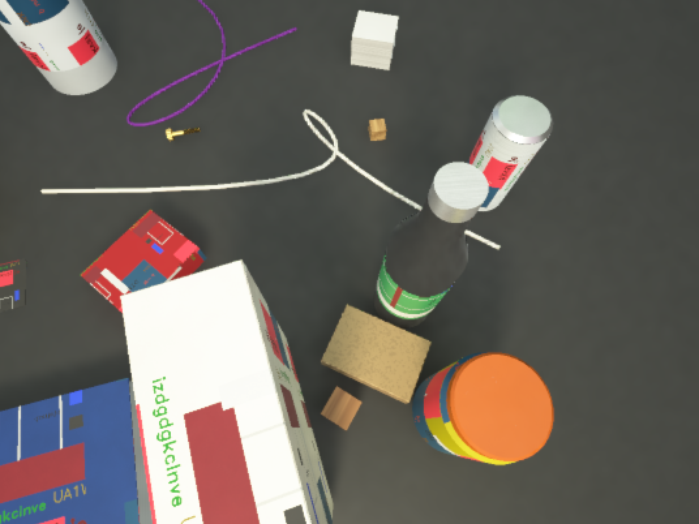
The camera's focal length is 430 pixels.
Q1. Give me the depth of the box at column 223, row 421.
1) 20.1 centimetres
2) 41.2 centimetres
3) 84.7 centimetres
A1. 1

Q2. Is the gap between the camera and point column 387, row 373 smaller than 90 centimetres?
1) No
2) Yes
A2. 2

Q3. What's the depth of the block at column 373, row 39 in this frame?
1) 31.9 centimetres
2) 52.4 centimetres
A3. 2

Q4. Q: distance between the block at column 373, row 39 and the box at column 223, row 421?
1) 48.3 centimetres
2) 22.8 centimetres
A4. 1

